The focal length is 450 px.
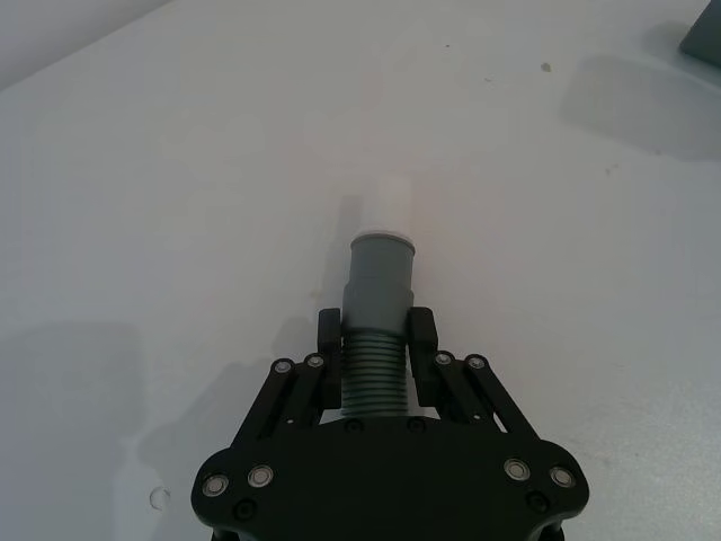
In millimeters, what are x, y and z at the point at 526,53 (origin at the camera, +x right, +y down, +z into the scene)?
(89, -116, 234)

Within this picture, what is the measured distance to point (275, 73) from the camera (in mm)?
226

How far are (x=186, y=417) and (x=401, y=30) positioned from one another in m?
0.219

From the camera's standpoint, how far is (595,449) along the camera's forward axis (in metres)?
0.158

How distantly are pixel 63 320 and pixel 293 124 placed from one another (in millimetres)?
129

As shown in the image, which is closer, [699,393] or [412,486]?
[412,486]

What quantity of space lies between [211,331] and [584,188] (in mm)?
174

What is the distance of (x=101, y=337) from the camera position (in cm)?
16.9

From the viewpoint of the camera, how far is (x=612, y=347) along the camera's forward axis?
17.5cm

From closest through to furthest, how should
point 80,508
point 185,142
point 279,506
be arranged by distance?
point 279,506 → point 80,508 → point 185,142

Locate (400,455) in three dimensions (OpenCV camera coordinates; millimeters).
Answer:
(9, 41, 100)

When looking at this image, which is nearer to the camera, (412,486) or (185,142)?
(412,486)

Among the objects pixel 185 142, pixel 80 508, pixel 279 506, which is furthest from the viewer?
pixel 185 142

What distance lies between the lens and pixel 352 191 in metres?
0.197

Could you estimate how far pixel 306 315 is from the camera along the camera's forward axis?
0.175m

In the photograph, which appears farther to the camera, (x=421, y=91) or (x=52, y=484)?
(x=421, y=91)

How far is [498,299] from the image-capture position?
0.590 ft

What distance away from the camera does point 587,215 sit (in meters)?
0.196

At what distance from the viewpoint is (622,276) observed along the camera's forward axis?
0.187m

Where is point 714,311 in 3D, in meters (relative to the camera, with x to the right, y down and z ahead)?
(0.149, 0.016, 0.184)

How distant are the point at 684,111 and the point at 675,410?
0.150 m

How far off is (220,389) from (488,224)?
12.9 cm

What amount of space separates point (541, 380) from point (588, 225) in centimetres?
7.4
